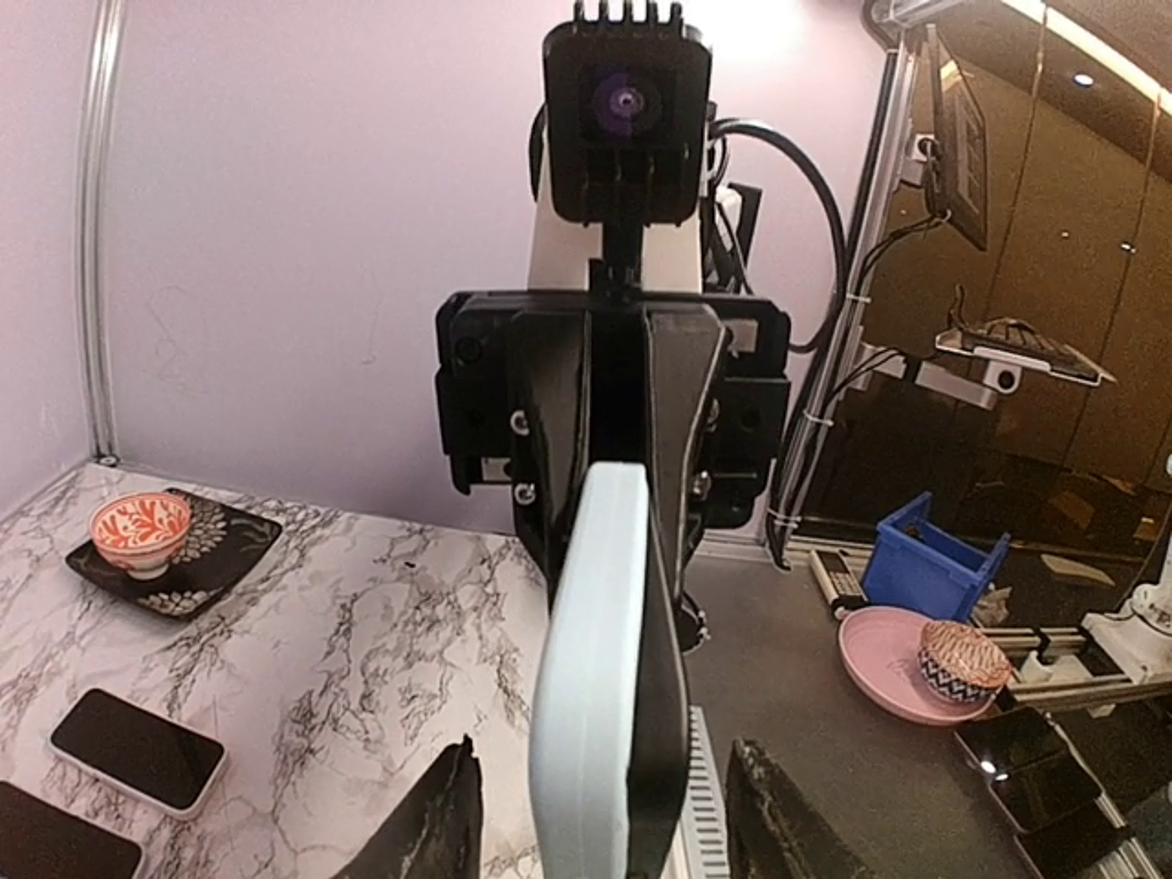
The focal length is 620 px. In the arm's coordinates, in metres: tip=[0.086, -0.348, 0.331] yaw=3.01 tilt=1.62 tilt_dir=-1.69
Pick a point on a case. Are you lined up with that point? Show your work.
Case: at (586, 696)
Spot straight below the gripper: (603, 773)
Error right in the picture ≈ -0.007 m
Error up in the picture ≈ -0.012 m, after correcting for the viewing angle (in raw pixels, the point is above the landing spot)
Picture right, in the arm's axes = (cos(yaw), sin(yaw)) = (cos(3.01), sin(3.01)) = (-0.991, 0.131)
Picture up, in the arm's axes = (-sin(yaw), cos(yaw)) = (-0.131, -0.991)
Move = error right × picture right + error up × picture up = -0.007 × (-0.991, 0.131) + (-0.012) × (-0.131, -0.991) = (0.009, 0.011) m
New position = tip + move = (0.086, -0.348) + (0.009, 0.011) = (0.095, -0.337) m
Length of the move = √(0.009² + 0.011²) = 0.014 m
Lined up (within 0.02 m)? 0.014 < 0.02, so yes
